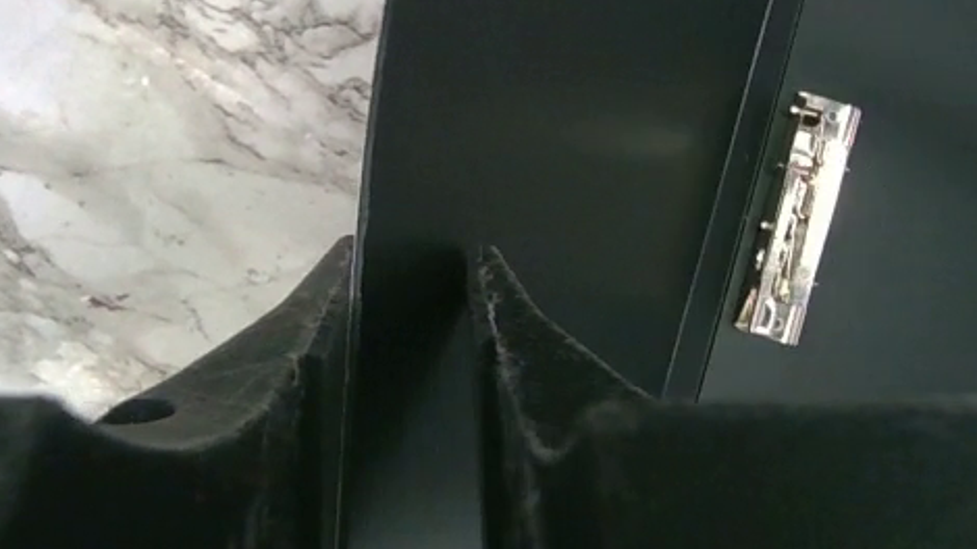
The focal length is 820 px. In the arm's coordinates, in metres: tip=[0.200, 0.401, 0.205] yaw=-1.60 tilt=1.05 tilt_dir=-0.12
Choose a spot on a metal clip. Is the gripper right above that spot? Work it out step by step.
Metal clip: at (774, 308)
Spot straight below the gripper: (423, 266)
Offset right in the picture ≈ 0.167 m
Offset up in the picture ≈ -0.011 m
Picture right, in the arm's axes = (cos(yaw), sin(yaw)) = (cos(-1.60), sin(-1.60)) = (-0.029, -1.000)
Picture up, in the arm's axes = (-sin(yaw), cos(yaw)) = (1.000, -0.029)
Move = offset right × picture right + offset up × picture up = 0.167 × (-0.029, -1.000) + (-0.011) × (1.000, -0.029) = (-0.016, -0.167) m
Goal = tip + move = (0.200, 0.401) + (-0.016, -0.167) = (0.184, 0.234) m
Distance to move = √((-0.016)² + (-0.167)²) = 0.168 m
Lined up (within 0.02 m)? 0.168 ≥ 0.02, so no
